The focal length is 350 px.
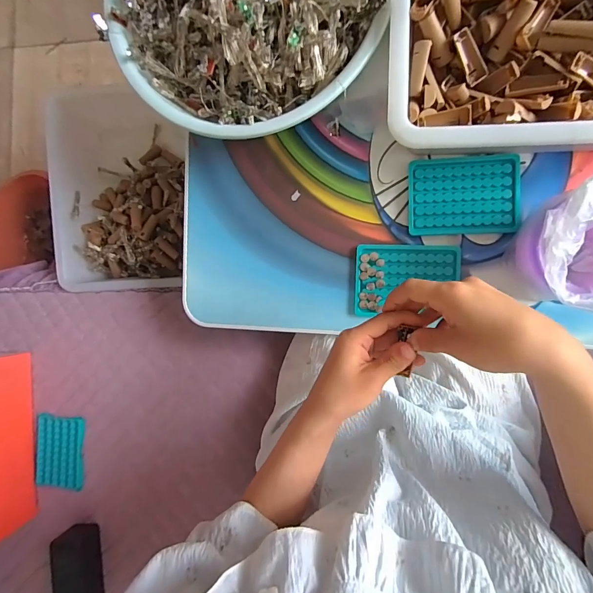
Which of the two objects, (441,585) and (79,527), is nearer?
(441,585)

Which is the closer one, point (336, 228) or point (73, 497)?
point (336, 228)

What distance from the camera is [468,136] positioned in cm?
32.4

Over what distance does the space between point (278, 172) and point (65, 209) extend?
44.7cm

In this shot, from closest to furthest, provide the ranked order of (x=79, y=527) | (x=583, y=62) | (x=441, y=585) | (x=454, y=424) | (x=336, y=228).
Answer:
(x=441, y=585)
(x=583, y=62)
(x=454, y=424)
(x=336, y=228)
(x=79, y=527)

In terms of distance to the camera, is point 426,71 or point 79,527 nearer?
point 426,71

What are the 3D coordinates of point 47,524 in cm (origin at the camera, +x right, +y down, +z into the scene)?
(-43.6, 39.9, 64.3)

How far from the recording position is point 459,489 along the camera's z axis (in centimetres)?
35.0

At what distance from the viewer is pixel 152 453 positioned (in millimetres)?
615

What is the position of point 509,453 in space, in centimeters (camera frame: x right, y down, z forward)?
(24.0, 17.6, 38.9)

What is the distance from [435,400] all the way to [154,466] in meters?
0.481

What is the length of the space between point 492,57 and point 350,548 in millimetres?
454

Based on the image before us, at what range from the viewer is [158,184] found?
26.73 inches

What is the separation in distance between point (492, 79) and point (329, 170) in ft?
0.683

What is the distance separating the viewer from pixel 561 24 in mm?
295

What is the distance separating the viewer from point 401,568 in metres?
0.258

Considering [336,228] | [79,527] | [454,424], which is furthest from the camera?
[79,527]

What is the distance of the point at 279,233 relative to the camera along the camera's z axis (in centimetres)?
49.9

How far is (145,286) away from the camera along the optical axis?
2.164 feet

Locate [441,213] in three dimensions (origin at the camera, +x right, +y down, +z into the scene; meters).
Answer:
(0.185, -0.106, 0.436)

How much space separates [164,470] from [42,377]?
270 mm

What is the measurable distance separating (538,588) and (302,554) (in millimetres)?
159

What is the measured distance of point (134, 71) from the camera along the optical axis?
406 mm
